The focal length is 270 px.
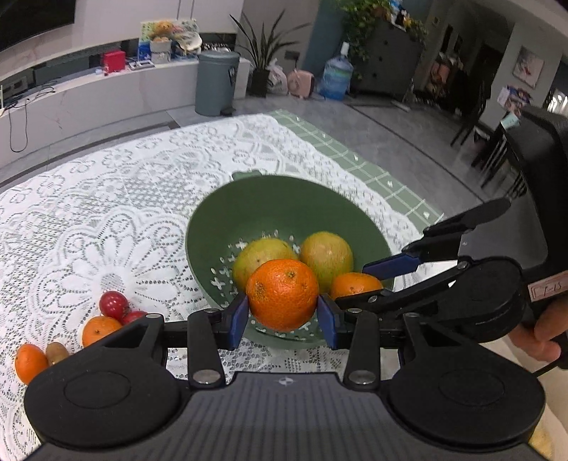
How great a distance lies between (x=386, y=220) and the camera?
0.429 meters

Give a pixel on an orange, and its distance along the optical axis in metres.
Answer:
[282, 293], 0.139 metres

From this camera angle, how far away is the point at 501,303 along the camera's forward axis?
84 mm

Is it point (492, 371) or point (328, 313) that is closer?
point (492, 371)

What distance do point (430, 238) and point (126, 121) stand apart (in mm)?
1728

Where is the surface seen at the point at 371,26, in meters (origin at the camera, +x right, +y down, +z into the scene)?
(0.841, -2.056, 1.880)

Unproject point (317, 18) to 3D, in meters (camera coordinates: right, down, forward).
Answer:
(0.297, -1.982, 1.785)

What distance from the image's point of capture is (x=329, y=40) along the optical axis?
2044 mm

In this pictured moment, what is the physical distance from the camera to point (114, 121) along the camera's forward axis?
4.144 feet

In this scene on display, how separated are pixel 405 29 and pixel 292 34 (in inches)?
64.02

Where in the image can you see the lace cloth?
(107, 199)

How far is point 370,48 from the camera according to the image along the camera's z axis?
208.0 centimetres

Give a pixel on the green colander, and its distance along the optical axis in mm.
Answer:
(270, 199), 313 mm

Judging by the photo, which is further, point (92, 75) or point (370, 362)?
point (92, 75)

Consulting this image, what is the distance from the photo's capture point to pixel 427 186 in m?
1.505

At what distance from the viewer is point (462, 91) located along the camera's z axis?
11.497 feet

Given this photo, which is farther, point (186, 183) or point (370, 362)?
point (186, 183)

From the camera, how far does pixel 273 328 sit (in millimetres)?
144

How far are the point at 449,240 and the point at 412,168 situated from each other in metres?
1.701

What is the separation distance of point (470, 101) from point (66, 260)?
5456mm
